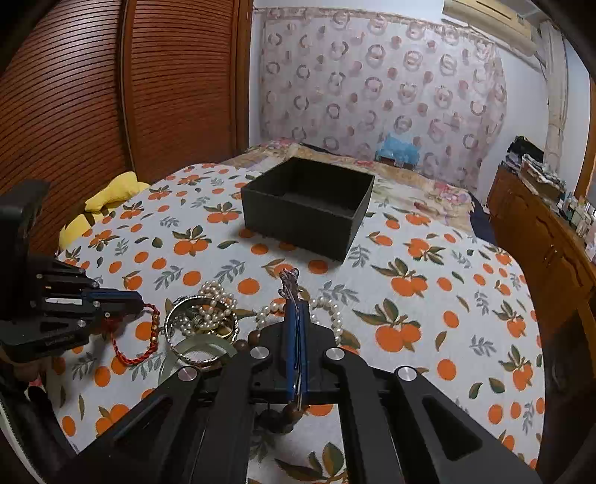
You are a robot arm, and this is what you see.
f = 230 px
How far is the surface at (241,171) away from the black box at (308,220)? The straight-line distance between the surface at (241,171) and the black box at (308,220) is 25.1 cm.
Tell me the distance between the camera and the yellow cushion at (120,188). The camera sees the yellow cushion at (120,188) at a depth of 52.0 cm.
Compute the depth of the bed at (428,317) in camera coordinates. The bed at (428,317) appears at a camera distance of 19.0 cm.
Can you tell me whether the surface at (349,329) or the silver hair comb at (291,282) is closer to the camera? Between the surface at (349,329) and the silver hair comb at (291,282), the lens is nearest to the silver hair comb at (291,282).
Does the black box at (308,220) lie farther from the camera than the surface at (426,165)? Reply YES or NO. NO
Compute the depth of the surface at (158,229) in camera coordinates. Along the camera's viewing axis, the surface at (158,229) is 27.7 cm out.
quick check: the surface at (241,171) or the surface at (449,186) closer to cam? Of the surface at (241,171) and the surface at (449,186), the camera is closer to the surface at (241,171).
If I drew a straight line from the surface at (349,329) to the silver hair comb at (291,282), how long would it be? The straight-line distance between the surface at (349,329) and the silver hair comb at (291,282) is 7.8 cm.
